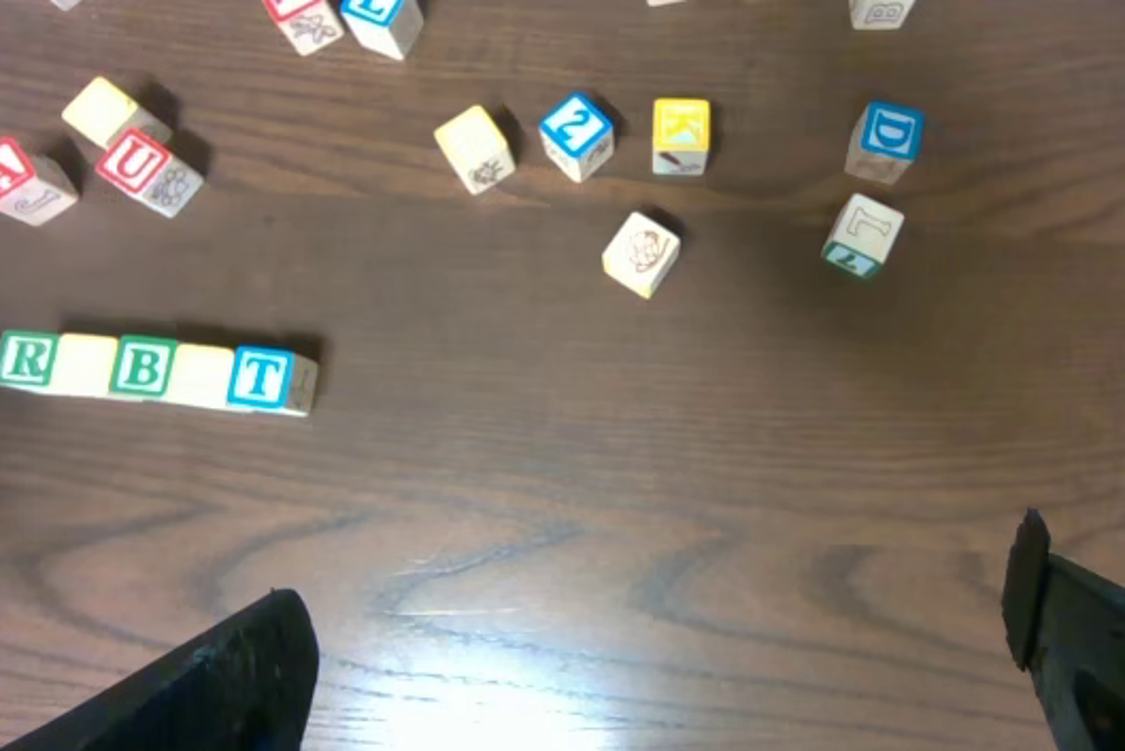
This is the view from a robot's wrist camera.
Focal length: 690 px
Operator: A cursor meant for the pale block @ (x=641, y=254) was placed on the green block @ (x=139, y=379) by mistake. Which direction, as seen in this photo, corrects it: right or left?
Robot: Right.
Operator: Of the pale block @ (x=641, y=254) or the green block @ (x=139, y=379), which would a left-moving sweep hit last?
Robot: The green block.
